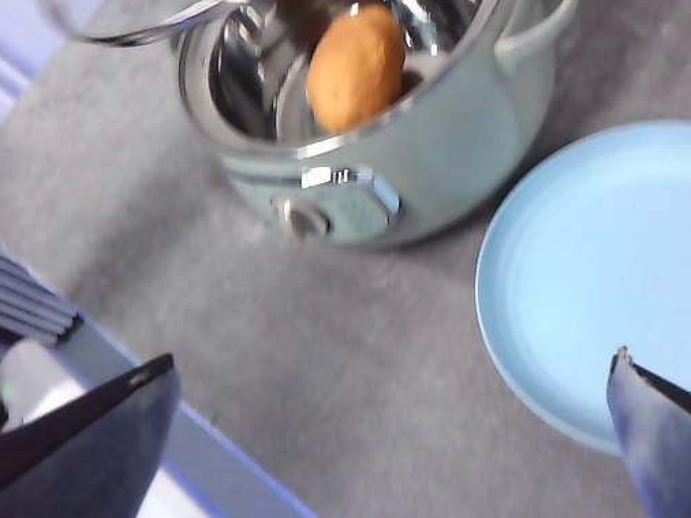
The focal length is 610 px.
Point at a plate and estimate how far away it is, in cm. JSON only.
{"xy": [663, 239], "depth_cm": 37.7}
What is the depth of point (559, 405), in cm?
35.5
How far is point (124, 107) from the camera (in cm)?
67.7
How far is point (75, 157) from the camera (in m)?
0.67
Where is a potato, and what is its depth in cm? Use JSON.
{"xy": [355, 69], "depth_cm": 40.9}
